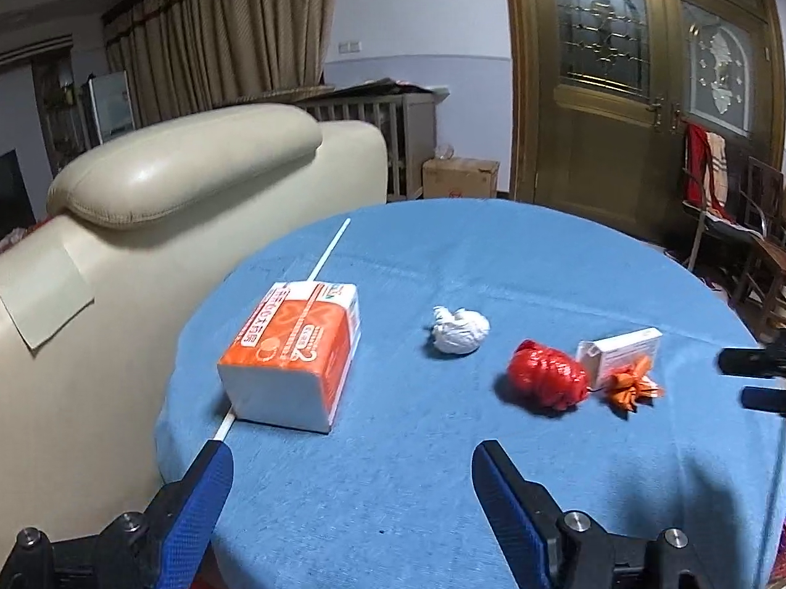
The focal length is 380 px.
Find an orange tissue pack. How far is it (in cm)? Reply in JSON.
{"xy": [295, 355], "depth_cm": 29.0}
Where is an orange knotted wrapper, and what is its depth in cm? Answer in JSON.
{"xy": [632, 389], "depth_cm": 30.0}
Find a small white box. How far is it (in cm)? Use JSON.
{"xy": [622, 350], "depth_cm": 30.2}
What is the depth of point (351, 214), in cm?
74.9
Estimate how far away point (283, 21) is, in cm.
217.8
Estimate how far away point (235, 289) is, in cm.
53.5
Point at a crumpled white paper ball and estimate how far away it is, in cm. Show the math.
Position in the image: (460, 330)
Edge pixels: (457, 355), (462, 308)
Span in the image = √((462 − 457)² + (355 − 308)²) = 47 px
Physical span ≈ 4.8 cm
Distance = focal length × physical span ÷ span in the image = 380 × 4.8 ÷ 47 = 38.8 cm
